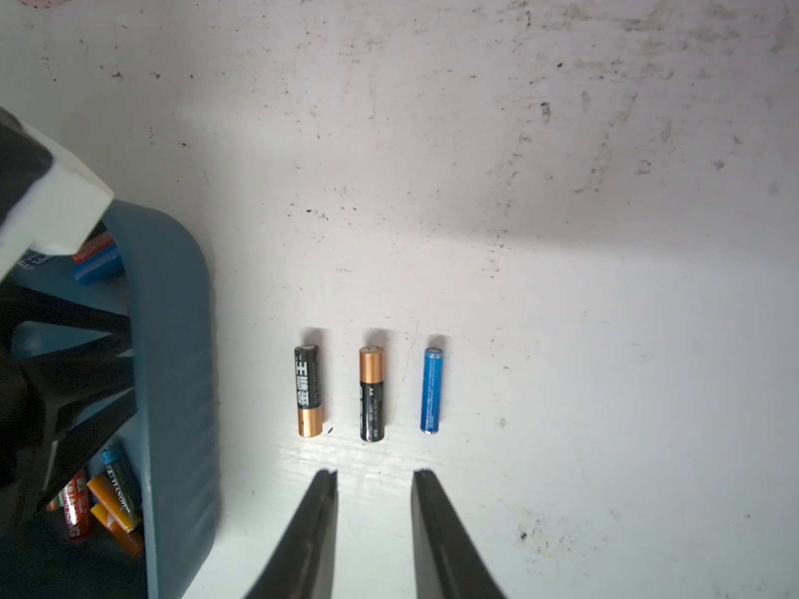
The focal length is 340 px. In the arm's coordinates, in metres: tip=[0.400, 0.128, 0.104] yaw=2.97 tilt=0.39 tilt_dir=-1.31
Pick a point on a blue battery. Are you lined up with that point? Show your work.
Blue battery: pixel (433, 354)
Going straight down, the gripper lands at: (398, 374)
Offset right in the image ≈ 0.019 m
Offset up in the image ≈ 0.013 m
Image right, in the arm's axes = (cos(yaw), sin(yaw)) = (cos(2.97), sin(2.97)) = (-0.985, 0.171)
Image up, in the arm's axes = (-sin(yaw), cos(yaw)) = (-0.171, -0.985)
Move = offset right × image right + offset up × image up = 0.019 × (-0.985, 0.171) + 0.013 × (-0.171, -0.985) = (-0.021, -0.010) m
New position = tip + move = (0.400, 0.128) + (-0.021, -0.010) = (0.379, 0.118) m
Distance to move = √((-0.021)² + (-0.010)²) = 0.023 m
Lined up (within 0.02 m)? 0.023 ≥ 0.02, so no
